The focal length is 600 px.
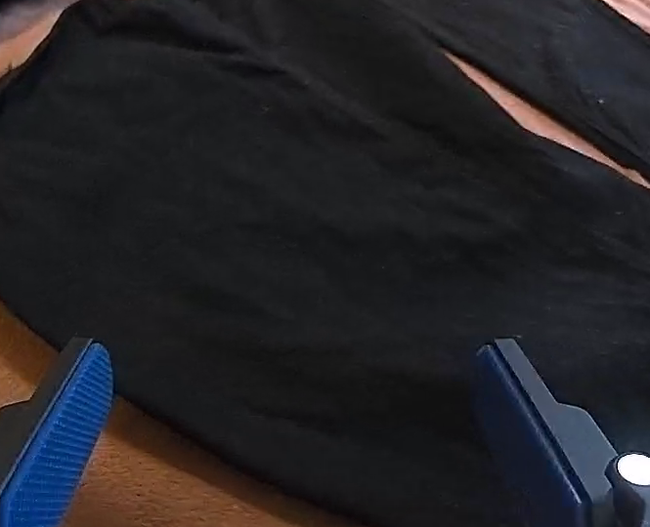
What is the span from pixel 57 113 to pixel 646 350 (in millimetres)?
238

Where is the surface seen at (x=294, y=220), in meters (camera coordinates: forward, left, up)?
(0.199, 0.010, 0.014)

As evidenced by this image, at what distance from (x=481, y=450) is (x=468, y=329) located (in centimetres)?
4.4

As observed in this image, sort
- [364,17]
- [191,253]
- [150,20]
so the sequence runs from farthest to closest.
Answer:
[364,17]
[150,20]
[191,253]

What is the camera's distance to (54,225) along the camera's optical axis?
15.5cm

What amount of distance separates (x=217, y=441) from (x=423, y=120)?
0.594 feet

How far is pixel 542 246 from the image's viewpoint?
9.60 inches

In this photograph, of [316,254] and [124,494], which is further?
[316,254]

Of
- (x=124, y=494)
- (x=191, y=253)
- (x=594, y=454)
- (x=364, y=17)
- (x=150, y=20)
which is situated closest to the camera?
(x=594, y=454)

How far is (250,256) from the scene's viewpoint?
0.18 metres

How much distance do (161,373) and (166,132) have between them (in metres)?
0.09

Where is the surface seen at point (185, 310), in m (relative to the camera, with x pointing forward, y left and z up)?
(0.160, 0.038, -0.013)

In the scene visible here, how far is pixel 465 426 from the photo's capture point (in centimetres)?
17.5

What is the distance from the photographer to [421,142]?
10.20 inches

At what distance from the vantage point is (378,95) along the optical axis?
27.0cm

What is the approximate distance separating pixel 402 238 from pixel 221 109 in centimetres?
8.2

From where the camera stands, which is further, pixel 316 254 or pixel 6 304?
pixel 316 254

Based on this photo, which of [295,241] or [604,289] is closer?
[295,241]

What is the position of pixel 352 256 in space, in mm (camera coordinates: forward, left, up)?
(200, -9, 2)

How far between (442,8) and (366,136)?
168 millimetres

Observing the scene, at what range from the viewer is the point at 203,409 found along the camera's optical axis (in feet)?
0.48

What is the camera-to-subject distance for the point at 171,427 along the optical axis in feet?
0.47

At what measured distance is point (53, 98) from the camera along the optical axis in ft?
0.58
